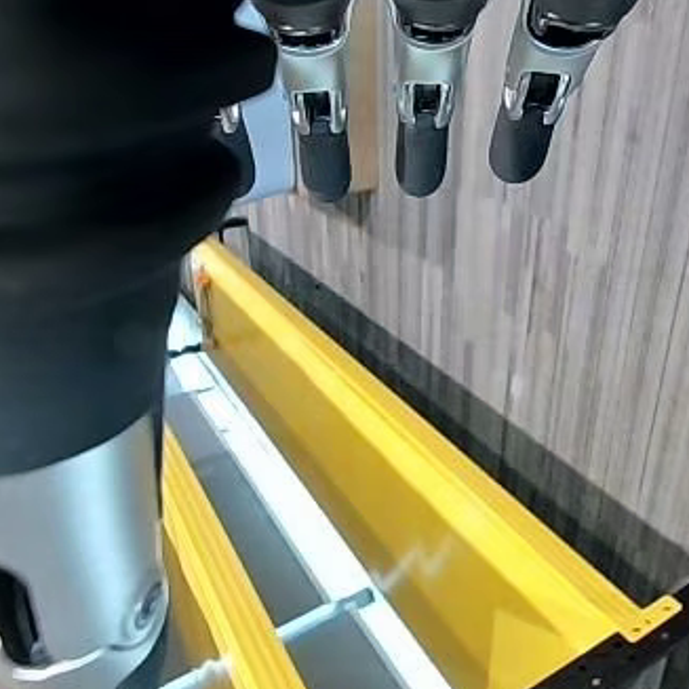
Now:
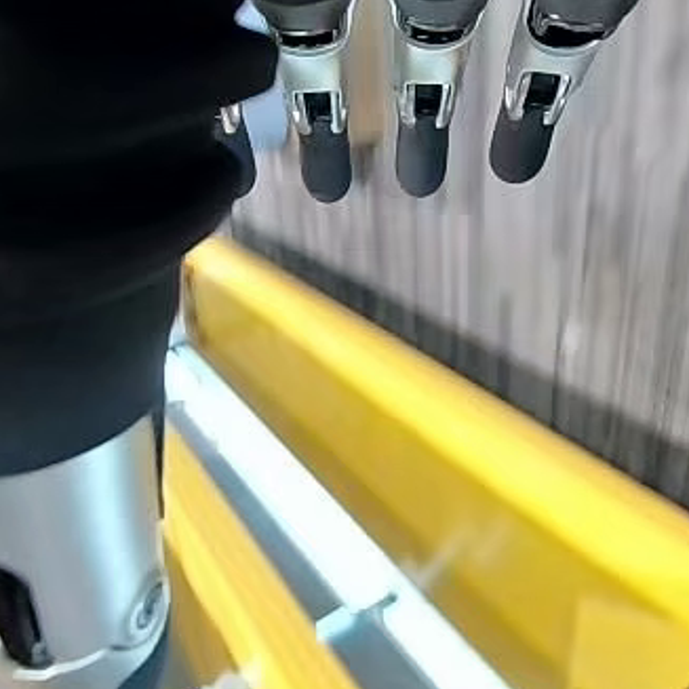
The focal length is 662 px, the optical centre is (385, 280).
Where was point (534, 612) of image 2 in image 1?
[463, 613]
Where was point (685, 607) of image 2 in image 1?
[563, 621]
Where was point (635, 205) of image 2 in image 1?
[566, 292]
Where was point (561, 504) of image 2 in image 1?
[483, 532]
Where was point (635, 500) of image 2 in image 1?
[535, 535]
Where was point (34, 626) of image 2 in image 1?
on the gripper
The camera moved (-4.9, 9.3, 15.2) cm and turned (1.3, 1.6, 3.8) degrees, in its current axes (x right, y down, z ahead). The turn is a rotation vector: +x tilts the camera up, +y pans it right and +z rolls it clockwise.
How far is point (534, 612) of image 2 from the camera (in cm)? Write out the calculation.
In image 1: (463, 613)
Lens distortion: small
With the camera's turn undone = (463, 613) rotated by (-1.3, -1.6, -3.8) degrees = (468, 625)
Shift in x = 468 − 534 = -66 px
Pixels from centre = 468 − 385 = 83 px
Depth = (focal length × move right − pixels from centre × move ahead) / shift = (662 × (-4.9) − 83 × 15.2) / (-66) = (-3243.8 − 1261.6) / (-66) = -4505.4 / (-66) = 68.3 cm
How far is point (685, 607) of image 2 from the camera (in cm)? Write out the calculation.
In image 1: (563, 621)
Lens distortion: small
With the camera's turn undone = (563, 621) rotated by (-1.3, -1.6, -3.8) degrees = (568, 625)
Shift in x = 568 − 685 = -117 px
Pixels from centre = 568 − 385 = 183 px
Depth = (focal length × move right − pixels from centre × move ahead) / shift = (662 × (-4.9) − 183 × 15.2) / (-117) = (-3243.8 − 2781.6) / (-117) = -6025.4 / (-117) = 51.5 cm
